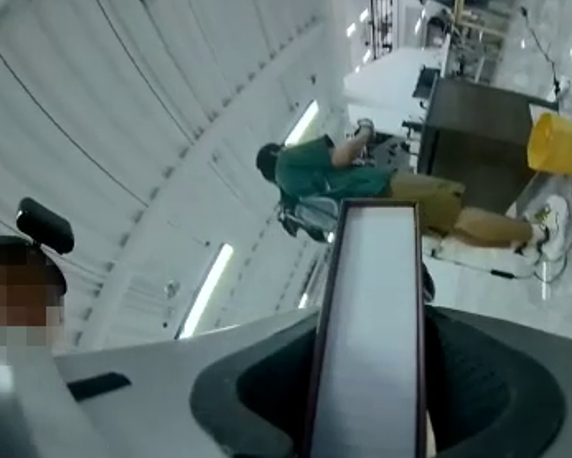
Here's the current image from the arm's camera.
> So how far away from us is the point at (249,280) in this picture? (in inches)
It's roughly 163 in from the lens.
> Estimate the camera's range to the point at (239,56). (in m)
It's 2.47 m away.
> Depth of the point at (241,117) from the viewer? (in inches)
I'd estimate 109 in.
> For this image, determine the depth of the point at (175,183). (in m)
That's 2.41 m.
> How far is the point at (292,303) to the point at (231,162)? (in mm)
Roughly 3799 mm in a straight line.
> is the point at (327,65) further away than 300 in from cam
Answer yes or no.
no
